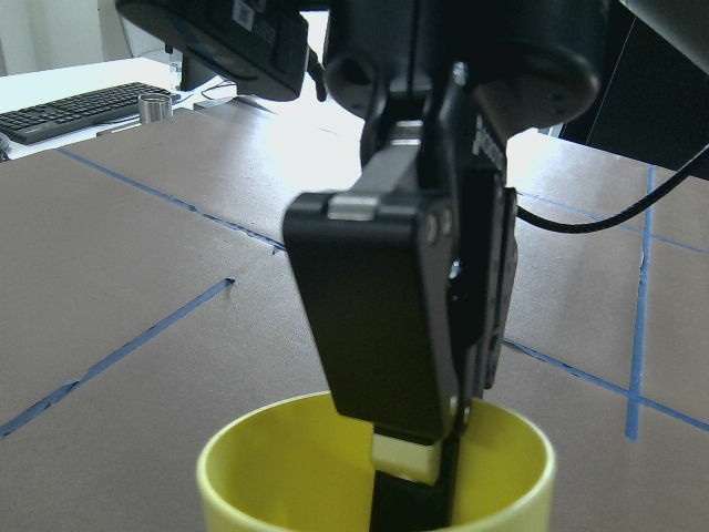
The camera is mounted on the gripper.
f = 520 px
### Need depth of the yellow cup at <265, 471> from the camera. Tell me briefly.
I'd estimate 14.8 cm.

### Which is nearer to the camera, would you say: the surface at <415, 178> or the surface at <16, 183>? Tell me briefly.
I'd say the surface at <415, 178>.

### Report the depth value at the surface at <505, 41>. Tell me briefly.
It's 13.8 cm away.

